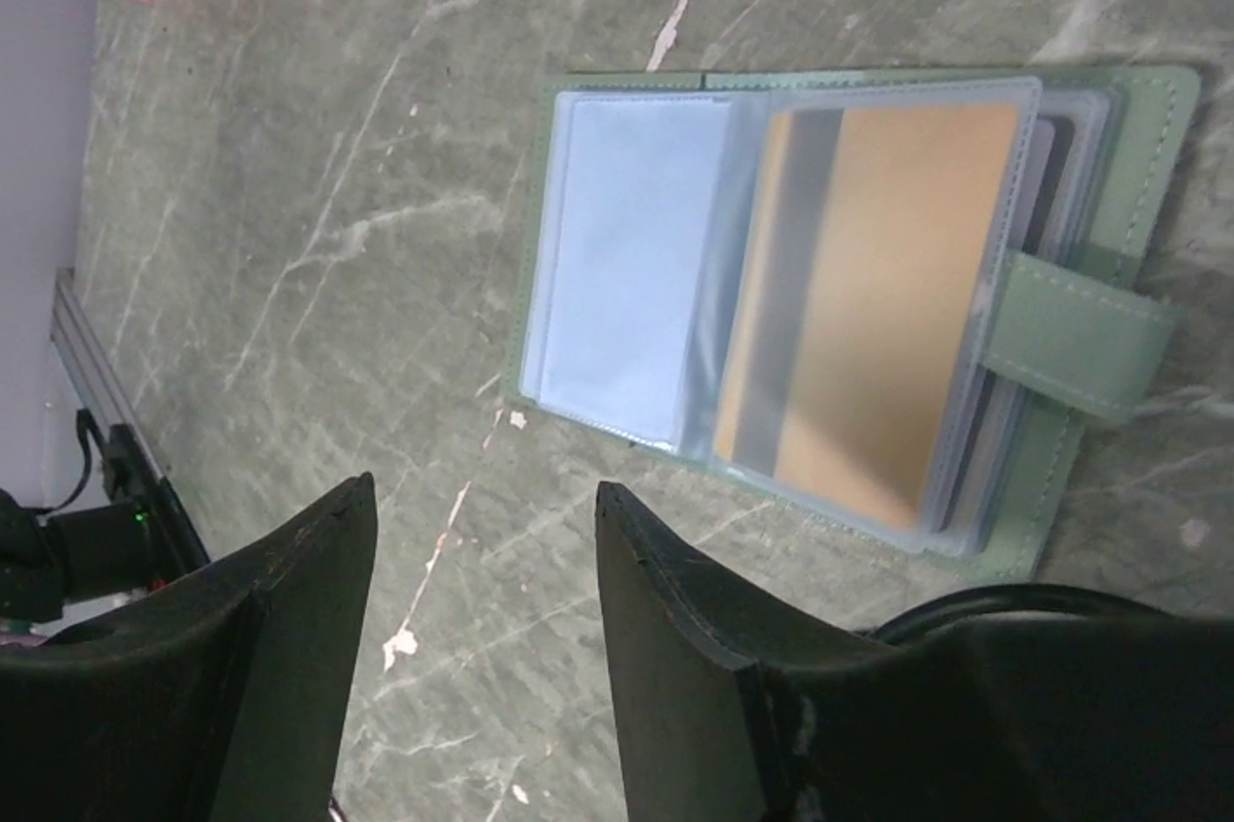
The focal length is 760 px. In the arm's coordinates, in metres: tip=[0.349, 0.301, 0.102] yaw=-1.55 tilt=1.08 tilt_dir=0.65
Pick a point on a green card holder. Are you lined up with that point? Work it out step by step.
Green card holder: pixel (1078, 334)
Spot straight below the gripper: (704, 456)
Offset right in the picture ≈ 0.082 m
Offset up in the picture ≈ 0.031 m
Picture right, in the arm's axes = (cos(yaw), sin(yaw)) = (cos(-1.55), sin(-1.55)) = (0.021, -1.000)
Picture up, in the arm's axes = (-sin(yaw), cos(yaw)) = (1.000, 0.021)
Move = offset right × picture right + offset up × picture up = 0.082 × (0.021, -1.000) + 0.031 × (1.000, 0.021) = (0.033, -0.081) m
New position = tip + move = (0.349, 0.301) + (0.033, -0.081) = (0.382, 0.220) m
Length of the move = √(0.033² + (-0.081)²) = 0.087 m
Lined up (within 0.02 m)? 0.087 ≥ 0.02, so no
